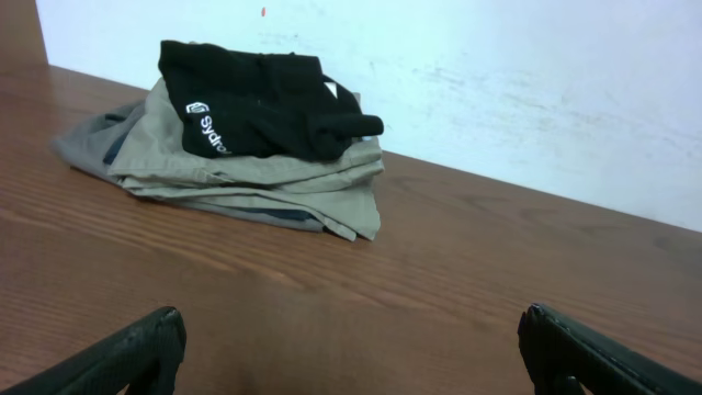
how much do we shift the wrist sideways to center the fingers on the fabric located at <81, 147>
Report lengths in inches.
Left 11 in
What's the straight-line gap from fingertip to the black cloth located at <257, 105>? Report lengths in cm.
33 cm
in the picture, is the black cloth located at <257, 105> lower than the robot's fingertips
No
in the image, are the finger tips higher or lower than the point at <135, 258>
Lower
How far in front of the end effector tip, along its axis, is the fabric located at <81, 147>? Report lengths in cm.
28 cm
